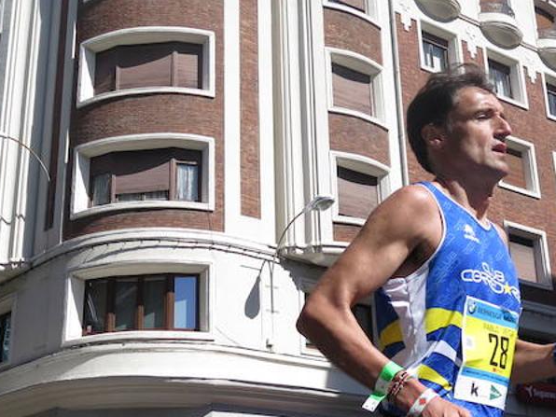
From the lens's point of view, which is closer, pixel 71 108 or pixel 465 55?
pixel 71 108

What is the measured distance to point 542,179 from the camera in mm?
28832

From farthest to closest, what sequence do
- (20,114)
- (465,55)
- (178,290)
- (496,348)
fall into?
(465,55)
(20,114)
(178,290)
(496,348)

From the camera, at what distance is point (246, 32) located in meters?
23.4

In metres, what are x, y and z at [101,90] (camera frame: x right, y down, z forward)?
(-4.26, -2.85, 22.69)

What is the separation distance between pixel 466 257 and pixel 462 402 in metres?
0.43

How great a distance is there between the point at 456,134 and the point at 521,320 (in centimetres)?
2391

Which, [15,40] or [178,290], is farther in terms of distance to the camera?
[15,40]

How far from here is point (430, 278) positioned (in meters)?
2.71

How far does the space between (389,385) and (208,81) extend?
66.4ft

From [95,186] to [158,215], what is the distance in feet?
6.71

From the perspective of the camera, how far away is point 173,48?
22787 mm

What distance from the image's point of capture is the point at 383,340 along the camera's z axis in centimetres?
281

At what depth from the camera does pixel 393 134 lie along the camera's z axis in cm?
2453

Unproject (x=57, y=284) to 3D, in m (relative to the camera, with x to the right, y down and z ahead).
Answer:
(-4.89, 1.69, 20.79)

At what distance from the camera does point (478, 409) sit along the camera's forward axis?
103 inches

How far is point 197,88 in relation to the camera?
73.4 feet

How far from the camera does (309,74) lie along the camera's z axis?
23.2 metres

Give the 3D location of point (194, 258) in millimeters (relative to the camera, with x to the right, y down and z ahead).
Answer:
(-1793, 1081, 20221)

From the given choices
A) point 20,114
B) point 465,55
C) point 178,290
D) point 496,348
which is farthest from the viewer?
point 465,55

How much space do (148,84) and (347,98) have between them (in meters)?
5.14

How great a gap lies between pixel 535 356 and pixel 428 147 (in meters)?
0.82

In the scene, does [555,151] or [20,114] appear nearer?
[20,114]
